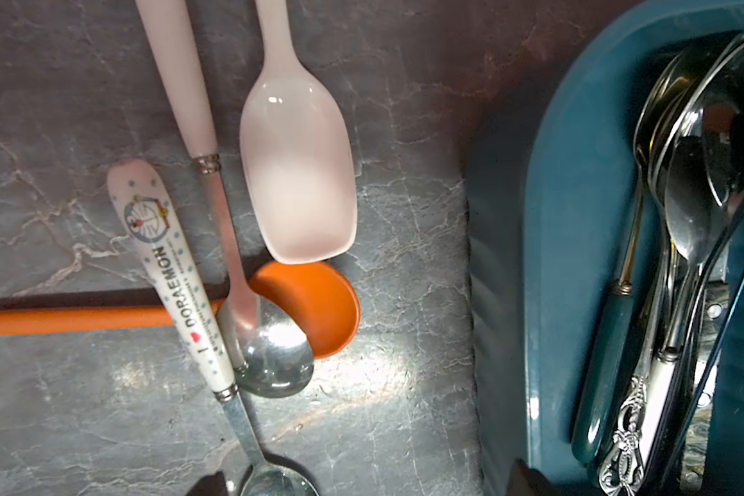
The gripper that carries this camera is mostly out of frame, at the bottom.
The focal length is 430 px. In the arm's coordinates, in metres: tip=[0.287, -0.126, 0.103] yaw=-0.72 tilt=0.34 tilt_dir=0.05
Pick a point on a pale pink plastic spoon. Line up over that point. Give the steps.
Pale pink plastic spoon: pixel (297, 181)
Spot straight below the gripper: (321, 340)
Offset right in the picture: about -0.007 m
Offset up in the picture: about 0.058 m
Picture right, in the arm's axes = (cos(yaw), sin(yaw)) = (cos(-0.72), sin(-0.72)) = (0.752, -0.659)
Picture up, in the arm's axes = (-sin(yaw), cos(yaw)) = (0.659, 0.752)
Move = offset right * picture right + offset up * picture up = -0.007 * (0.752, -0.659) + 0.058 * (0.659, 0.752) = (0.033, 0.048) m
Target = tip + move = (0.287, -0.126) + (0.033, 0.048) = (0.320, -0.078) m
Distance to move = sqrt(0.033^2 + 0.048^2) = 0.058 m
Lined up before the move (within 0.02 m)? 0.058 >= 0.02, so no
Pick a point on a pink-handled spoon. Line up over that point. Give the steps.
Pink-handled spoon: pixel (277, 356)
Spot straight below the gripper: (321, 340)
Offset right in the picture: about -0.018 m
Offset up in the picture: about -0.004 m
Picture right, in the arm's axes = (cos(yaw), sin(yaw)) = (cos(-0.72), sin(-0.72)) = (0.752, -0.659)
Picture up, in the arm's axes = (-sin(yaw), cos(yaw)) = (0.659, 0.752)
Move = offset right * picture right + offset up * picture up = -0.018 * (0.752, -0.659) + (-0.004) * (0.659, 0.752) = (-0.016, 0.009) m
Target = tip + move = (0.287, -0.126) + (-0.016, 0.009) = (0.271, -0.117) m
Distance to move = sqrt((-0.016)^2 + 0.009^2) = 0.018 m
Lined up before the move (within 0.02 m)? 0.018 < 0.02, so yes
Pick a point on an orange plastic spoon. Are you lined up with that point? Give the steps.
Orange plastic spoon: pixel (25, 318)
Spot straight below the gripper: (321, 340)
Offset right in the picture: about -0.100 m
Offset up in the picture: about 0.016 m
Picture right, in the arm's axes = (cos(yaw), sin(yaw)) = (cos(-0.72), sin(-0.72)) = (0.752, -0.659)
Picture up, in the arm's axes = (-sin(yaw), cos(yaw)) = (0.659, 0.752)
Move = offset right * picture right + offset up * picture up = -0.100 * (0.752, -0.659) + 0.016 * (0.659, 0.752) = (-0.065, 0.078) m
Target = tip + move = (0.287, -0.126) + (-0.065, 0.078) = (0.222, -0.048) m
Distance to move = sqrt((-0.065)^2 + 0.078^2) = 0.102 m
Lined up (within 0.02 m)? 0.102 >= 0.02, so no
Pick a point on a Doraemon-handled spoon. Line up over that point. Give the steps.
Doraemon-handled spoon: pixel (177, 273)
Spot straight below the gripper: (321, 340)
Offset right in the picture: about -0.048 m
Offset up in the picture: about 0.031 m
Picture right, in the arm's axes = (cos(yaw), sin(yaw)) = (cos(-0.72), sin(-0.72)) = (0.752, -0.659)
Picture up, in the arm's axes = (-sin(yaw), cos(yaw)) = (0.659, 0.752)
Move = offset right * picture right + offset up * picture up = -0.048 * (0.752, -0.659) + 0.031 * (0.659, 0.752) = (-0.016, 0.055) m
Target = tip + move = (0.287, -0.126) + (-0.016, 0.055) = (0.271, -0.071) m
Distance to move = sqrt((-0.016)^2 + 0.055^2) = 0.057 m
Lined up before the move (within 0.02 m)? 0.057 >= 0.02, so no
